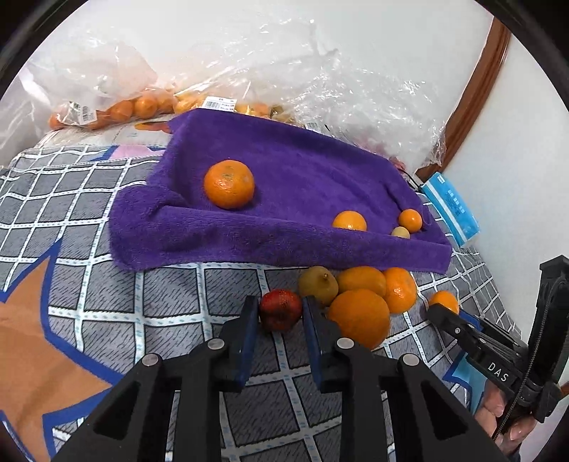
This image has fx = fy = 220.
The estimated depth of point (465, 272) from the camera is 25.9 cm.
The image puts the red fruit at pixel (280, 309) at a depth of 11.3 cm.
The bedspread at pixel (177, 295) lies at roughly 11.8 cm from the camera.
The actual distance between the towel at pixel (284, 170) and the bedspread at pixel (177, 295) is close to 18.6 cm.
